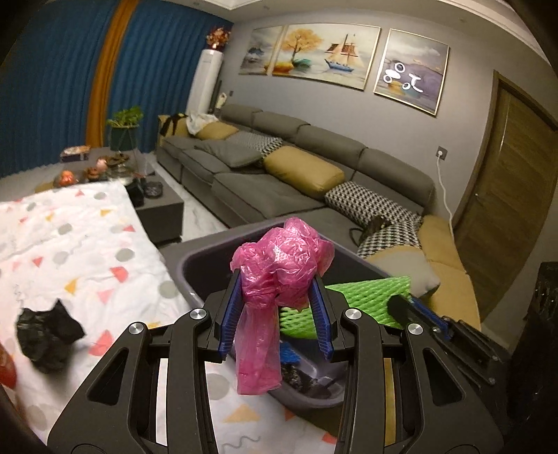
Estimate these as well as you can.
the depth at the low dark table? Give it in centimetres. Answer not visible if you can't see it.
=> 85cm.
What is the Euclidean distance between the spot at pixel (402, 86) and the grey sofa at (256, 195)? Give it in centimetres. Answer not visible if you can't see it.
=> 157cm.
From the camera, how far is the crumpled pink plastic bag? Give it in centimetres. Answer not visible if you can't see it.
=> 10cm.
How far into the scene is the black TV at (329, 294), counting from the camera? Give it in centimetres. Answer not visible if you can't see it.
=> not visible
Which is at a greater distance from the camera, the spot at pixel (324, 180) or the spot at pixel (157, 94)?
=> The spot at pixel (157, 94).
